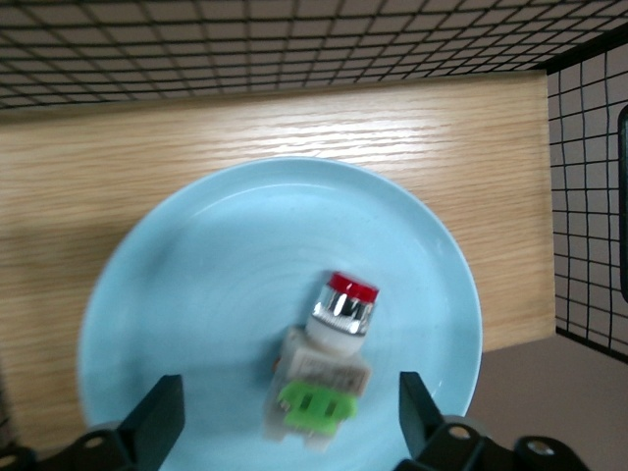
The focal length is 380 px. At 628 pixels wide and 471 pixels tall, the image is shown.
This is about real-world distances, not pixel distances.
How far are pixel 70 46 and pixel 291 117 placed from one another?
3.73 inches

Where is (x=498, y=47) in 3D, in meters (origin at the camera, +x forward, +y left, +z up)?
(0.170, -0.082, 0.087)

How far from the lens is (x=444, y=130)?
20.5 cm

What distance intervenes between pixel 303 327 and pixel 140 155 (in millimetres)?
114

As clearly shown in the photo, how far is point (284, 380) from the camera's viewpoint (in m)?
0.179

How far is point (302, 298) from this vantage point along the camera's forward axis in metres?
0.194

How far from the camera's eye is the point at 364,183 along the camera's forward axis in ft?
0.608

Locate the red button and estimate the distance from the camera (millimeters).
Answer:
(326,365), 179 millimeters

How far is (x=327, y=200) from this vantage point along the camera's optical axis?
188mm

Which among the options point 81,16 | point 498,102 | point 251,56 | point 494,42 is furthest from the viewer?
point 498,102

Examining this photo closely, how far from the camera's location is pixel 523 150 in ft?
0.712

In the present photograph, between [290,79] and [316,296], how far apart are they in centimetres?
10.6

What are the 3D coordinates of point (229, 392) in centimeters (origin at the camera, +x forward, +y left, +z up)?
(19.2, 4.5, -7.7)

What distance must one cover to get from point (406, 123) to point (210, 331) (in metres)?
0.146

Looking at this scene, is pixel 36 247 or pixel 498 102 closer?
pixel 36 247

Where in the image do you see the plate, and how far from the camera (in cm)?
(196, 294), 18.1 cm

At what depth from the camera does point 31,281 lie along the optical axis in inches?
6.78

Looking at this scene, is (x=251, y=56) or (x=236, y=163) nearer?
(x=251, y=56)

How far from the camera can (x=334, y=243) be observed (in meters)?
0.193
